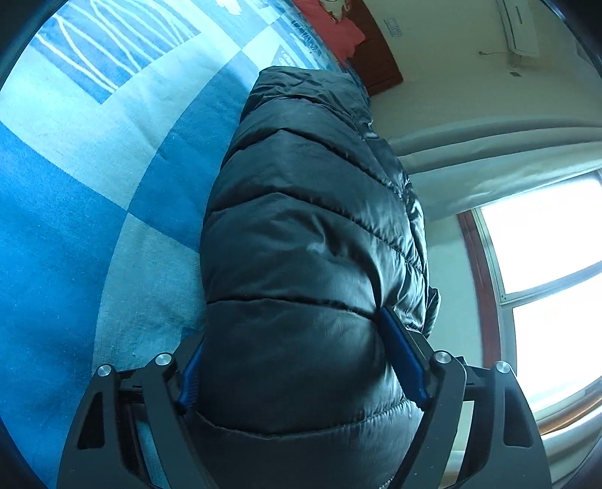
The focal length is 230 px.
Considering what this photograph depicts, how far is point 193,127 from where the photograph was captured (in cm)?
11.9

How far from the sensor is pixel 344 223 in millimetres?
99

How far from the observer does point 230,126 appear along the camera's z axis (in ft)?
0.492

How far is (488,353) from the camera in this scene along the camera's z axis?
558 mm

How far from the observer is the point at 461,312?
0.682m

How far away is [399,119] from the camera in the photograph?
1176 millimetres

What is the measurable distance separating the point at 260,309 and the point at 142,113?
120 millimetres

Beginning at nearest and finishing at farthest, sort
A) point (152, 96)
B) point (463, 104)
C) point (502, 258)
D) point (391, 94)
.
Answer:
point (152, 96), point (502, 258), point (463, 104), point (391, 94)

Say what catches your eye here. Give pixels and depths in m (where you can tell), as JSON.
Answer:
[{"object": "dark wooden headboard", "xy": [380, 63], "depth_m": 1.188}, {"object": "pale curtain", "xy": [489, 165], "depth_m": 0.619}, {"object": "bed", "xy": [75, 210]}, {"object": "bright window", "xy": [545, 271]}, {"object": "air conditioner", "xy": [517, 26]}]

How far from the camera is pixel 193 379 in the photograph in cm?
6.9

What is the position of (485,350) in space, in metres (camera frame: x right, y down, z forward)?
(0.640, 0.345, 0.571)

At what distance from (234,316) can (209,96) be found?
0.513 ft

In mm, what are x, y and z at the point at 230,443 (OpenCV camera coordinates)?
(-25, 66, 56)

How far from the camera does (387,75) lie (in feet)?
4.186

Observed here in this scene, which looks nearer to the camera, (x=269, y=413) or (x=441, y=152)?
(x=269, y=413)

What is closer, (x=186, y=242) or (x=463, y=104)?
(x=186, y=242)

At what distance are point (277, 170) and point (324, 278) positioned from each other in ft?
0.169

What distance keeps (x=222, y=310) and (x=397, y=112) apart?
1595 millimetres
